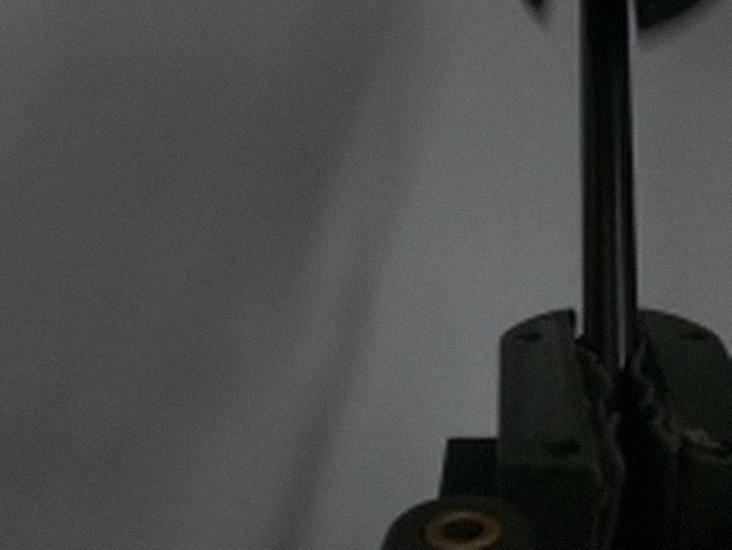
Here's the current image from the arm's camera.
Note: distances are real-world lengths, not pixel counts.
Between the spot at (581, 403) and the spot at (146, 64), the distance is 6.5 in.
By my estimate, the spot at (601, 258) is 3.9 in from the camera.
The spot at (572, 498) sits 3.0 in from the camera.
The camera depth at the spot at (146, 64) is 8.8 in.
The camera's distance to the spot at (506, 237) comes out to 8.1 in.
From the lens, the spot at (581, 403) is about 3.4 in away.
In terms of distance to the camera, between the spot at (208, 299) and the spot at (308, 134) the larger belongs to the spot at (308, 134).
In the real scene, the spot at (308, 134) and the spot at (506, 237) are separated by 2.0 in, point to point.
